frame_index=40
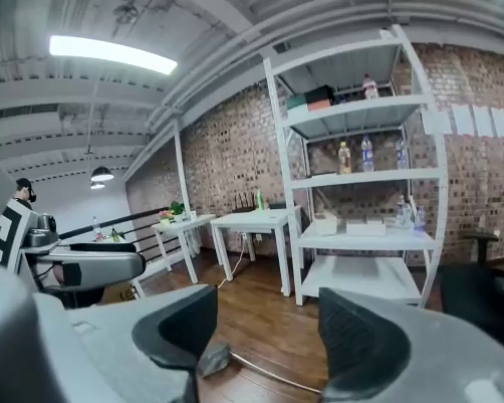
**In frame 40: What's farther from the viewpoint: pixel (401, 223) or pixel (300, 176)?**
pixel (300, 176)

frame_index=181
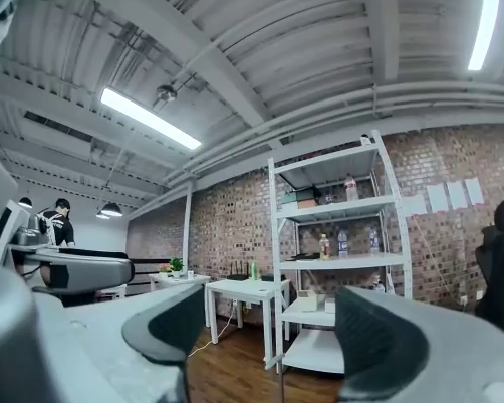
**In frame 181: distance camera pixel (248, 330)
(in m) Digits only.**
1.63

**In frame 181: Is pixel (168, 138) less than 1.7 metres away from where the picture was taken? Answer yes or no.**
no

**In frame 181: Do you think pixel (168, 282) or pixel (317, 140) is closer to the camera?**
pixel (168, 282)

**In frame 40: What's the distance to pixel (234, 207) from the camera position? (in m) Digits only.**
2.16

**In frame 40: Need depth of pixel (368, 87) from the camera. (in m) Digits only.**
0.77

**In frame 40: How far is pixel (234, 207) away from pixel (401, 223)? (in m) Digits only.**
1.91

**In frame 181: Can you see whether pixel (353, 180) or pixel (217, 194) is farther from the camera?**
pixel (217, 194)

